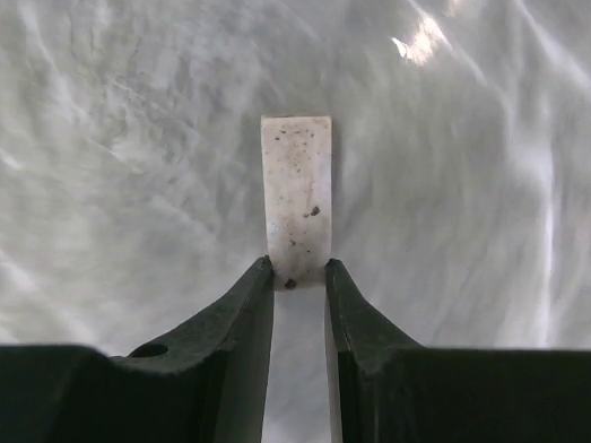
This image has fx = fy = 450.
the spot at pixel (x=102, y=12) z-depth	14.0 centimetres
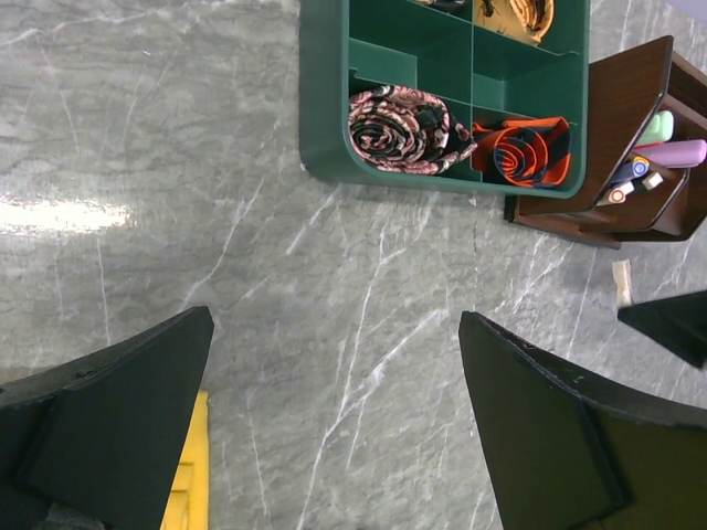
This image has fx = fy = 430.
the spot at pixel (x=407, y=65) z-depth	36.6 centimetres
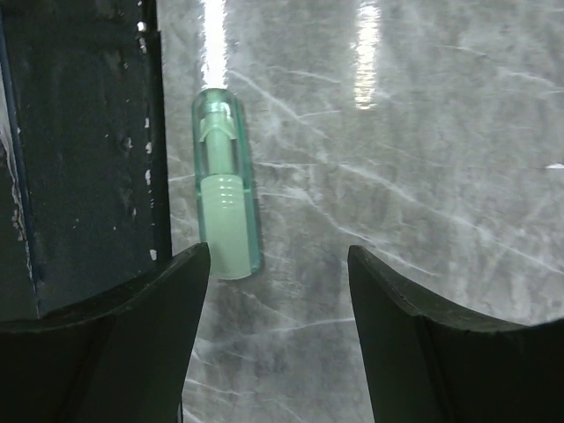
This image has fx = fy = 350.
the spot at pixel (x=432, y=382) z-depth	6.2 centimetres
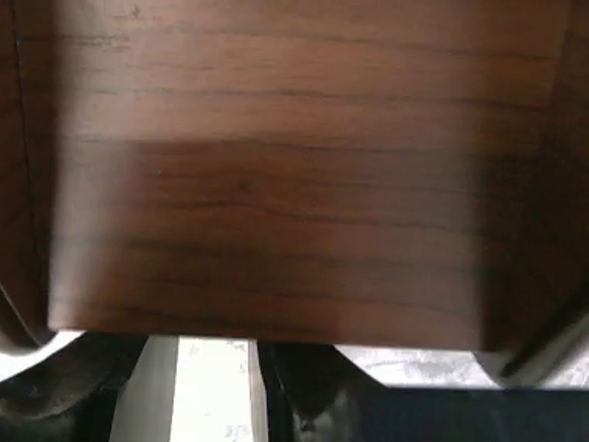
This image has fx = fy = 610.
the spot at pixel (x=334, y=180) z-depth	8.2 centimetres
